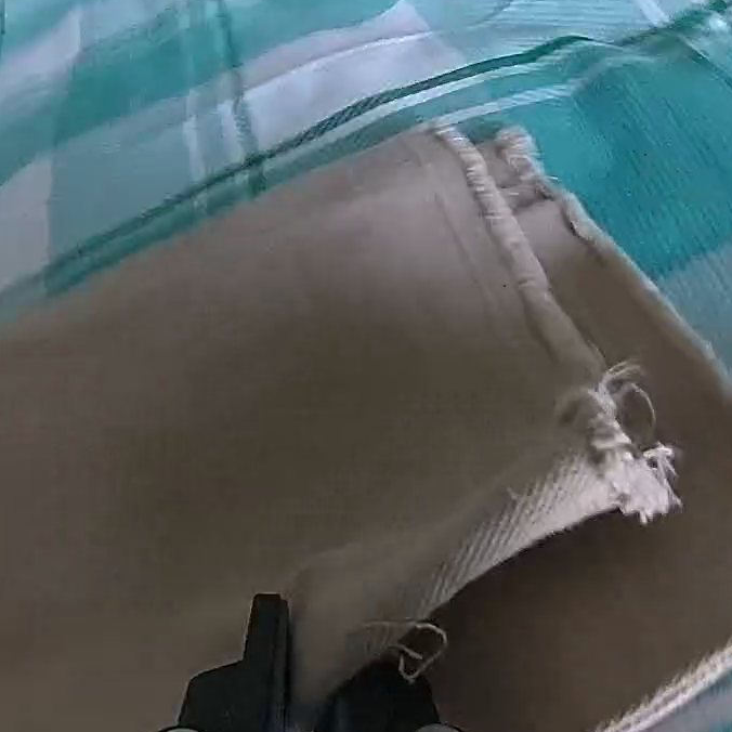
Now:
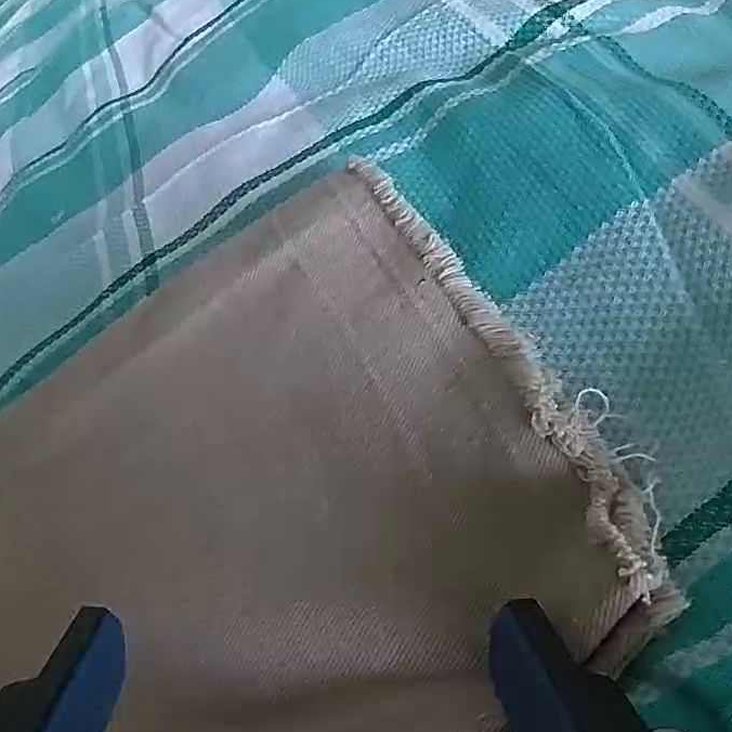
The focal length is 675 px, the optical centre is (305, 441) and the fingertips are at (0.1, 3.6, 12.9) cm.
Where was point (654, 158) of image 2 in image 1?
out of view
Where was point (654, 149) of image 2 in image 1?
out of view
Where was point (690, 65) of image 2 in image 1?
out of view
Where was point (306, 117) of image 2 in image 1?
[442, 44]
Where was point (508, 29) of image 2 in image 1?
[666, 10]
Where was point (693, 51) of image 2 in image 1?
out of view
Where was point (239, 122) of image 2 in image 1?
[364, 35]
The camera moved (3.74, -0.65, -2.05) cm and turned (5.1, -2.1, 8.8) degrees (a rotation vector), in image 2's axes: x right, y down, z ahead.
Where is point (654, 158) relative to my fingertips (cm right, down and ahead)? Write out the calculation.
In image 1: out of view, so can't triangulate
Depth by eye ≈ 15.0 cm
Right of the camera ≈ 9.3 cm
Down from the camera ≈ -7.5 cm
From the fingertips = (right, down, depth) - fingertips = (9.3, -7.5, 15.0) - (0.1, 3.6, 12.9) = (9.2, -11.1, 2.1) cm
If I closed now, would that point be between the fingertips? no
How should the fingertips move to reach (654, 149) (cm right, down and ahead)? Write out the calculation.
In image 1: out of view, so can't triangulate
Depth by eye ≈ 15.2 cm
Right of the camera ≈ 9.4 cm
Down from the camera ≈ -7.9 cm
From the fingertips = (right, down, depth) - fingertips = (9.4, -7.9, 15.2) - (0.1, 3.6, 12.9) = (9.3, -11.5, 2.3) cm
If I closed now, would that point be between the fingertips? no
